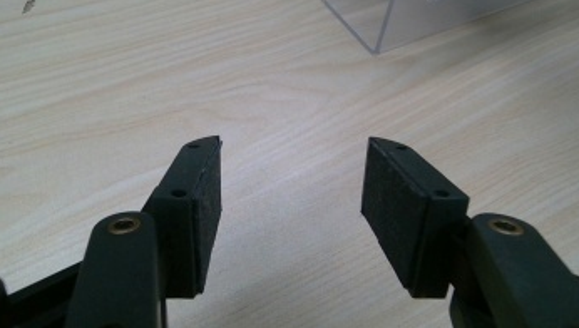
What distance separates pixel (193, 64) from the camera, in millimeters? 196 mm
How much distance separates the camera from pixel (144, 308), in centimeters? 5.1 cm
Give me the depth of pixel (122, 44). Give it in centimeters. 20.2 cm
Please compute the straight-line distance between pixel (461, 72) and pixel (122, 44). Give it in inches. 7.5 in
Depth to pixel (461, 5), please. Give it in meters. 0.208 m
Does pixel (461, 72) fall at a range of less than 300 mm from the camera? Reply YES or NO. YES
